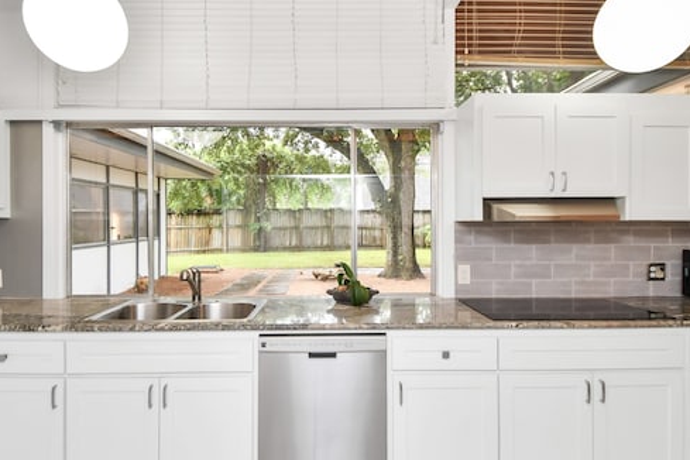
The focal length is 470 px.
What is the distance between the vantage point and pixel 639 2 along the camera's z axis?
2.04 m

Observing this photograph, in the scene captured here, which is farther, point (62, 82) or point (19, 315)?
point (62, 82)

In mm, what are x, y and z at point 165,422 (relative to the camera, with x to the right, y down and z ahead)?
(-845, 908, 2199)

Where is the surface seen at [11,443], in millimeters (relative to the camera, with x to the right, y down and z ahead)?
(-1566, 1005, 2176)

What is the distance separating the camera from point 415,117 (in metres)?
2.88

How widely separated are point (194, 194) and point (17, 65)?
1.33 metres

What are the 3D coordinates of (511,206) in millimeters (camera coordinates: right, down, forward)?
(911, -127, 2602)

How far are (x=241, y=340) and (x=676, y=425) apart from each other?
6.99 feet

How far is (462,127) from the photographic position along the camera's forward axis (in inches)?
111

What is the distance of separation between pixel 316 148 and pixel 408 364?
148 centimetres

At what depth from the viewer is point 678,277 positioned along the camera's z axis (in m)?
3.01

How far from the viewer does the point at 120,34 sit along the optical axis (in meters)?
2.11

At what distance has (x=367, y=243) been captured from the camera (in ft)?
10.0

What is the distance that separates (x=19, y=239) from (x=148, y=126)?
1066mm

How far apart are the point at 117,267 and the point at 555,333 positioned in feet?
8.58

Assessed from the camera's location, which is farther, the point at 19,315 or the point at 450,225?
the point at 450,225

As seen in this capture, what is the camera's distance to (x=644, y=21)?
2.05m

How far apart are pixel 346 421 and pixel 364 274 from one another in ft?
3.49

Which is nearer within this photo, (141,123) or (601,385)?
(601,385)

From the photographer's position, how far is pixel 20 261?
2884 mm

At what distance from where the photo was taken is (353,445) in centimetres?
222
